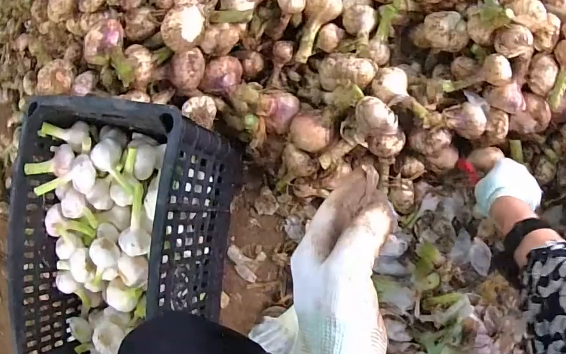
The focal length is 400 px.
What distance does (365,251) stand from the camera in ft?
0.700

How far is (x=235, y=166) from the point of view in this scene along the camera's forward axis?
63.0 cm

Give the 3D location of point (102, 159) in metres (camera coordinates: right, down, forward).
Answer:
(-0.276, -0.028, 0.546)

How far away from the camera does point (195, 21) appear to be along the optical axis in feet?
1.641

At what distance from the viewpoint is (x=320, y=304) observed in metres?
0.207

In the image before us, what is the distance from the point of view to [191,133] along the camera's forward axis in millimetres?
465

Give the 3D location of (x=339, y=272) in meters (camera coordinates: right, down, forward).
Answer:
(0.029, 0.051, 0.206)

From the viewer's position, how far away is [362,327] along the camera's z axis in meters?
0.202

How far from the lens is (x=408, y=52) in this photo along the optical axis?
57.0 cm

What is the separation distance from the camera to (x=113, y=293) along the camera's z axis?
22.74 inches

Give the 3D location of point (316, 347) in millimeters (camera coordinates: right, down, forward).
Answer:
(14, 94, 206)

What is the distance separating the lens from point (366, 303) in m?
0.202

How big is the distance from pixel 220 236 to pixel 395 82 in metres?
0.355
